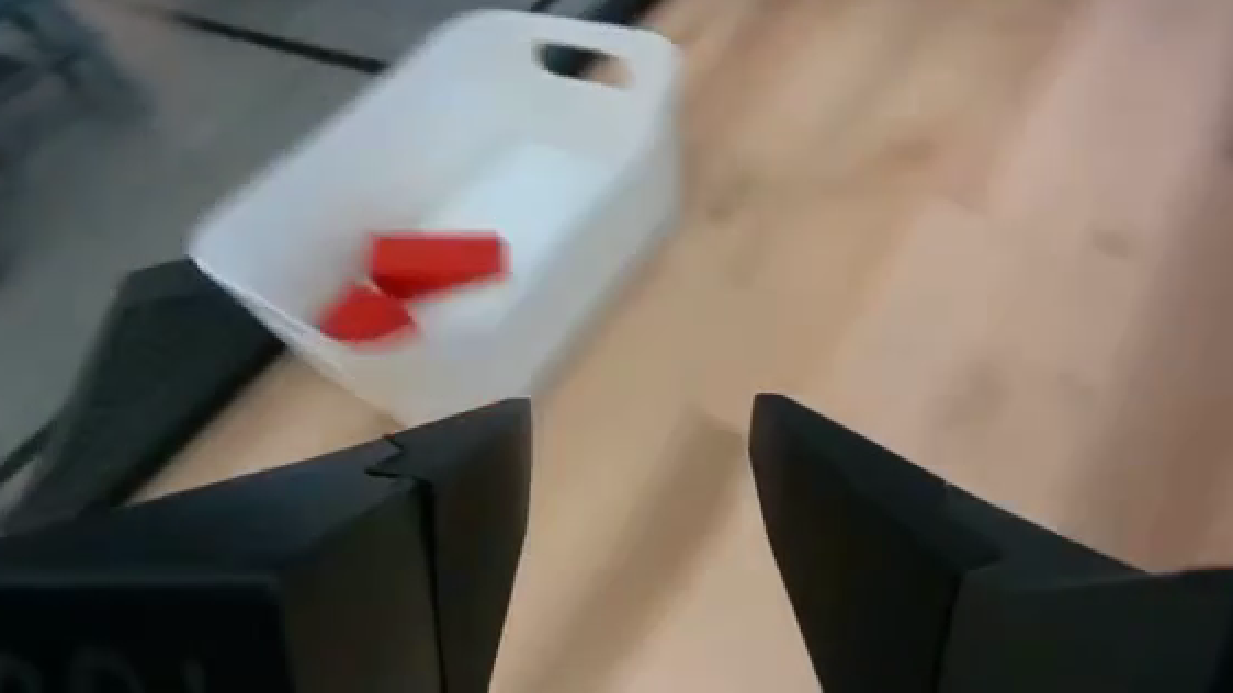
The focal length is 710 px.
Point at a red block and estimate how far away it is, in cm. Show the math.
Pixel: (426, 264)
Edges: (371, 266), (505, 266)
Size in pixels = 505 - 371 = 134 px
Real size ≈ 6.5 cm
Distance from the camera = focal length · real size / size in pixels = 710 · 6.5 / 134 = 34.4 cm
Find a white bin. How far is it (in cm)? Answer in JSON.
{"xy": [470, 104], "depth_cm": 39.1}
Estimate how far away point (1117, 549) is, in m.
0.217
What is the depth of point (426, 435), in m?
0.086
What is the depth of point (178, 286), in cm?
86.6
